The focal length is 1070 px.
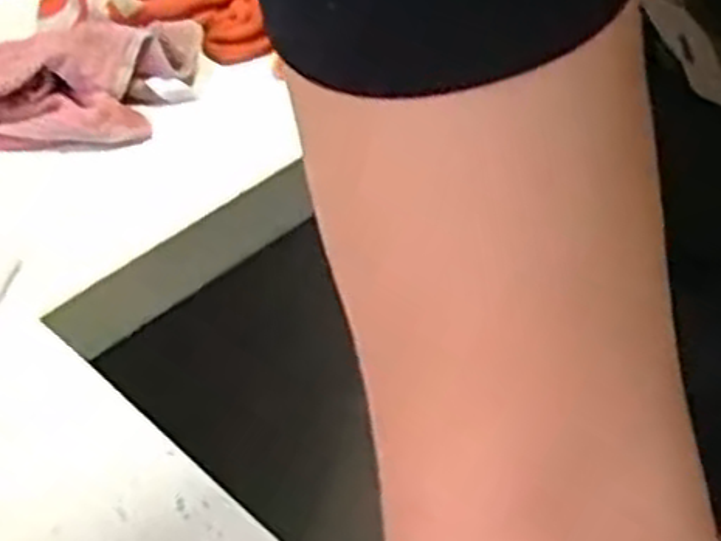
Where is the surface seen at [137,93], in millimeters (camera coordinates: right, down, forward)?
(-135, -107, 647)

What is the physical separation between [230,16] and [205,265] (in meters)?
0.187

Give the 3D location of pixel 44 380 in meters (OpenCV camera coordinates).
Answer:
(-0.155, 0.054, 0.523)

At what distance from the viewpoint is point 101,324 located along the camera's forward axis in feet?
1.885

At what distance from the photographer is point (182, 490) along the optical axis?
18.52 inches

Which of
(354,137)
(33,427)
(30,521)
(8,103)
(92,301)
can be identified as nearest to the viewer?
(354,137)

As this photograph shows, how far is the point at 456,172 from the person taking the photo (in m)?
0.227

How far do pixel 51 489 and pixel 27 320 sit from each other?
11.2 centimetres

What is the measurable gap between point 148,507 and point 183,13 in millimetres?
339

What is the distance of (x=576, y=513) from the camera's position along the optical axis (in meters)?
0.253

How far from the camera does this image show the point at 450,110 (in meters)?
0.220

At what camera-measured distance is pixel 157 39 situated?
2.101 feet

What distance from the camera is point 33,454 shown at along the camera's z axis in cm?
49.0

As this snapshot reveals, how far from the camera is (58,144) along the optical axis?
62.0 centimetres

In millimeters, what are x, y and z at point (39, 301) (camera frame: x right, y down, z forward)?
(-166, 16, 553)

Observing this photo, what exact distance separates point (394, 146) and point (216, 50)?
491 mm

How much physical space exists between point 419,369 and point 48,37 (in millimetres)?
469

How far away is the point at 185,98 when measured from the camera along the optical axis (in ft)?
2.246

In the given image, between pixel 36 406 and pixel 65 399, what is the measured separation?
0.014 m

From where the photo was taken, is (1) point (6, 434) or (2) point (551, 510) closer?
(2) point (551, 510)

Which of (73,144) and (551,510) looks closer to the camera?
(551,510)

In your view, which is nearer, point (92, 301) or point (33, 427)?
point (33, 427)

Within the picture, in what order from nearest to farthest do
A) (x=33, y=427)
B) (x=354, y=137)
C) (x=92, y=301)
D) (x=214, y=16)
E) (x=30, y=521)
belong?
(x=354, y=137) < (x=30, y=521) < (x=33, y=427) < (x=92, y=301) < (x=214, y=16)
